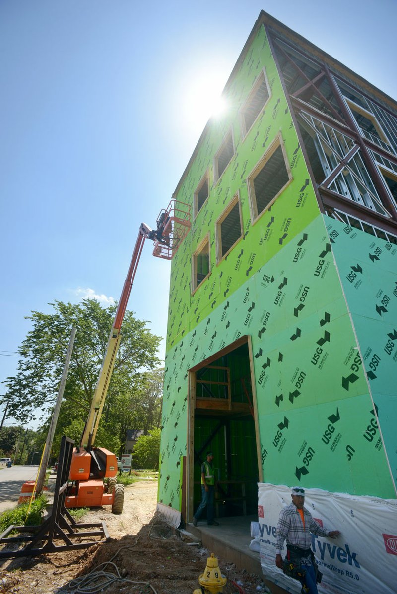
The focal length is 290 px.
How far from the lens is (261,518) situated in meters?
4.91

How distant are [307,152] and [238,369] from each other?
963 centimetres

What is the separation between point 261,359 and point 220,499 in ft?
18.4

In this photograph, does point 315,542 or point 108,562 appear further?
point 108,562

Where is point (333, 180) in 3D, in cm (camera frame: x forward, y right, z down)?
(664, 312, -270)

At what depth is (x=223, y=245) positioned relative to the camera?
50.6ft

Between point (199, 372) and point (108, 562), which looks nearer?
point (108, 562)

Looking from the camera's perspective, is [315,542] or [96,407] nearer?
[315,542]

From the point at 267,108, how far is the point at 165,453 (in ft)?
40.9

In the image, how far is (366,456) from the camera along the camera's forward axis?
3922mm

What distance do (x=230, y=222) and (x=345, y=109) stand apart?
5880 millimetres

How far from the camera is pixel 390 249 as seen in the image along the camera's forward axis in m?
6.18

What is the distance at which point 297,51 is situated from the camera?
33.4ft

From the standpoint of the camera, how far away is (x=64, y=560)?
6254 millimetres

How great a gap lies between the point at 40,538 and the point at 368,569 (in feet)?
20.9

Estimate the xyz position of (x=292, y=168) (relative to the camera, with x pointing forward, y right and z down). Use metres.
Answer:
(6.77, 2.21, -3.03)

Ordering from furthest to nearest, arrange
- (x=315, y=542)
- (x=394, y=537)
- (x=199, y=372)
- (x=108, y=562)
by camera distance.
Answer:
(x=199, y=372), (x=108, y=562), (x=315, y=542), (x=394, y=537)

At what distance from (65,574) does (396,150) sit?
15.4 m

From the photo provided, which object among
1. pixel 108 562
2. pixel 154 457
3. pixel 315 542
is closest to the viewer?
pixel 315 542

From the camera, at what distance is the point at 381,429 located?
3.86 m

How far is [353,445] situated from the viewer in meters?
4.13

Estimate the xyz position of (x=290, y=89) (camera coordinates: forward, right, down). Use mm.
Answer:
(10547, 3380, -7644)

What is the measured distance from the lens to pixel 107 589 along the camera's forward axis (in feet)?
15.2
